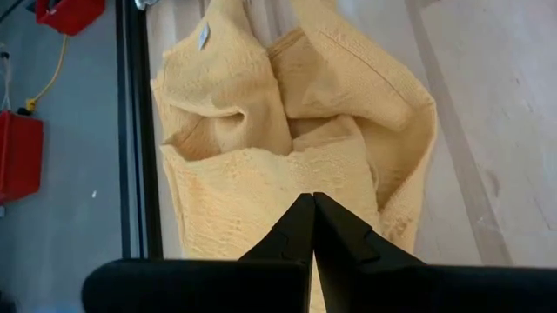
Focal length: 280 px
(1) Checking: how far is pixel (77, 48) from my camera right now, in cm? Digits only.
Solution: 205.1
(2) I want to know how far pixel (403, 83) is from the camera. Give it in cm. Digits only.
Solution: 18.6
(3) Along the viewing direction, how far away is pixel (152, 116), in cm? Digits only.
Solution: 36.0
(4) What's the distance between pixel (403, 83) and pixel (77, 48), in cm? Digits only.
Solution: 256.4
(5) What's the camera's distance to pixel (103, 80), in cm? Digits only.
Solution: 183.6
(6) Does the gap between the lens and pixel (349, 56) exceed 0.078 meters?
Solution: yes
